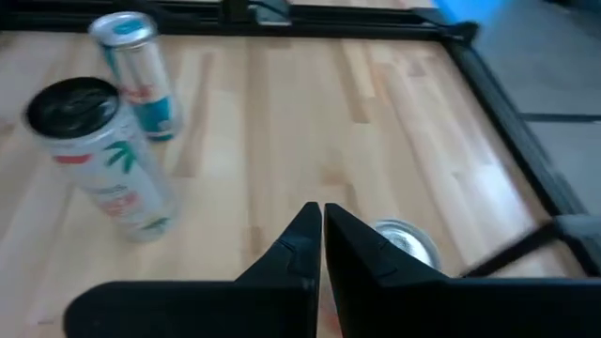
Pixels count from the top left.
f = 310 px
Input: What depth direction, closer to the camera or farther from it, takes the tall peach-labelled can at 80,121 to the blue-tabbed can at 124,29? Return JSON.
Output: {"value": "farther"}
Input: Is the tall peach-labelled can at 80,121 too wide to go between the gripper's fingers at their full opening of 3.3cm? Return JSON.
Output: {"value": true}
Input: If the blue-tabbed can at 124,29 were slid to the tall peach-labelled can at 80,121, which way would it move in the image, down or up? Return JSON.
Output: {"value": "down"}
